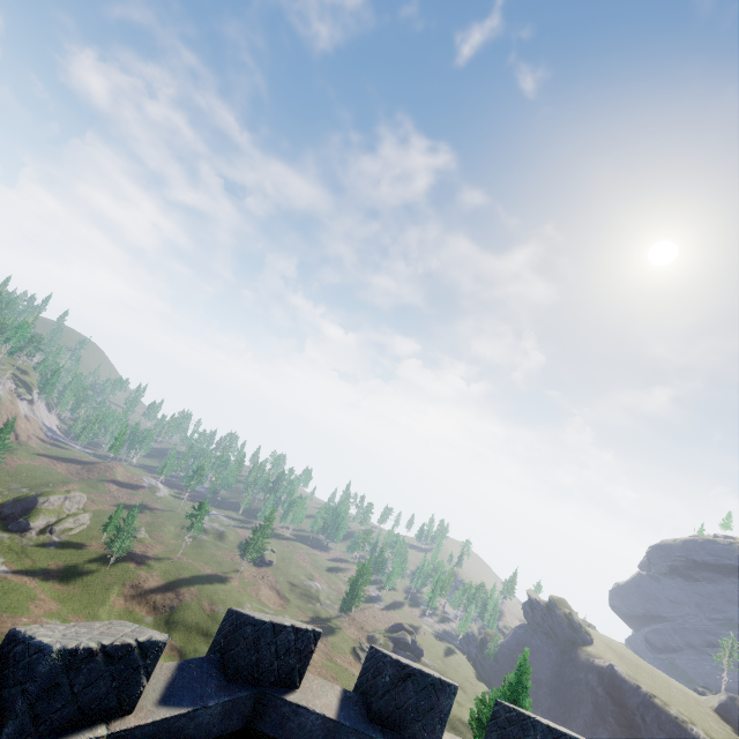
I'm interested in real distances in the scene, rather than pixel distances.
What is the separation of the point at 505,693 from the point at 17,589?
6036cm

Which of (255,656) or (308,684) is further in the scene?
(308,684)

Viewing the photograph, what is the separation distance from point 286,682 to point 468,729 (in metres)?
78.6

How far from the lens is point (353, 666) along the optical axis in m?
64.6

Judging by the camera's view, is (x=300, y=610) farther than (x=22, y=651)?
Yes

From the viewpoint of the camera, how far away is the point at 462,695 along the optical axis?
7056cm

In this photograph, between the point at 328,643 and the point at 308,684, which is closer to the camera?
the point at 308,684

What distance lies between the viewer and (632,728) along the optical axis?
6662 cm

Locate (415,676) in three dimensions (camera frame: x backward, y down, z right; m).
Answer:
(-6.62, 5.49, 0.82)

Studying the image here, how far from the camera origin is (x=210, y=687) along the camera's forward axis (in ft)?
18.3

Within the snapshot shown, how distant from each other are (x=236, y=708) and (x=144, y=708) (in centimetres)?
147

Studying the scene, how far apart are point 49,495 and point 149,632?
81.5m

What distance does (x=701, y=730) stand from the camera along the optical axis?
203 feet

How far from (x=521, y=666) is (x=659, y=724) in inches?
3003

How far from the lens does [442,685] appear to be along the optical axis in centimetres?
665

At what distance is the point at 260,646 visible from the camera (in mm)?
6090

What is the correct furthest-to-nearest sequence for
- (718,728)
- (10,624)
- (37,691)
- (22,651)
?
1. (718,728)
2. (10,624)
3. (22,651)
4. (37,691)

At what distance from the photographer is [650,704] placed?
66.6 meters

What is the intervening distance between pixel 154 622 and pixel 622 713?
84.7 m

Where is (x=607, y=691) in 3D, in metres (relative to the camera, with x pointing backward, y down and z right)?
(-71.88, 62.55, 46.38)

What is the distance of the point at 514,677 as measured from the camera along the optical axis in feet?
64.9

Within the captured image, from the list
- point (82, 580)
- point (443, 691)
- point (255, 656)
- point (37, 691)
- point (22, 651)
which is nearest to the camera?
point (37, 691)

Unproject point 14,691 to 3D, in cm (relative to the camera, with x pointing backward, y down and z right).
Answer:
(-390, 340, -375)
